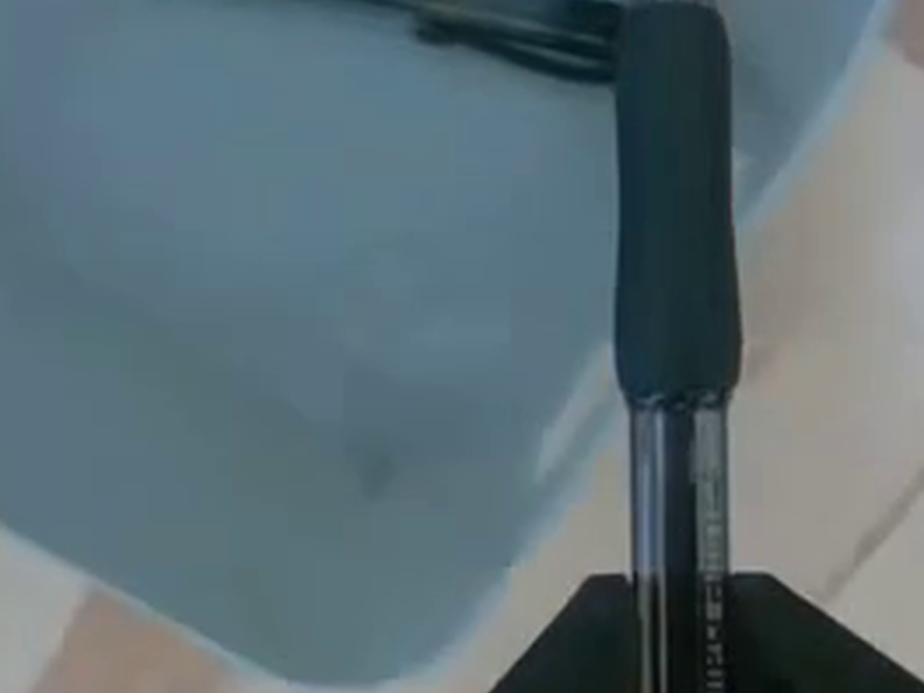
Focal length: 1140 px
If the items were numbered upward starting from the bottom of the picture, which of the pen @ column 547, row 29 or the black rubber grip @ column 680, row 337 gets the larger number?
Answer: the pen
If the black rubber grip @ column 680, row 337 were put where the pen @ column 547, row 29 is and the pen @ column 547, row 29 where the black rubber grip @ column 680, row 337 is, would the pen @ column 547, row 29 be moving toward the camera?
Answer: yes
